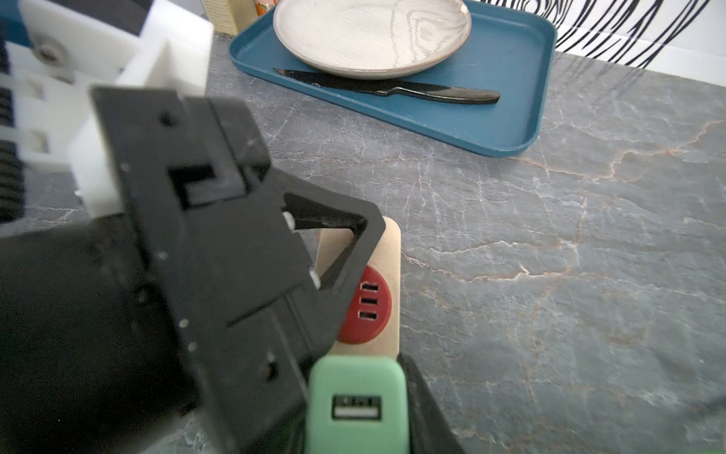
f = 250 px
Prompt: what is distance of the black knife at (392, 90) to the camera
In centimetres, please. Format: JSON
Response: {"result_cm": 24}

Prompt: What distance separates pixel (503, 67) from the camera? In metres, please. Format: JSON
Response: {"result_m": 0.26}

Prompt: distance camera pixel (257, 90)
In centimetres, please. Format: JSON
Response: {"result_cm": 25}

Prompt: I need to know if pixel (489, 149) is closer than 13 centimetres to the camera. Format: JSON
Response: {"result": false}

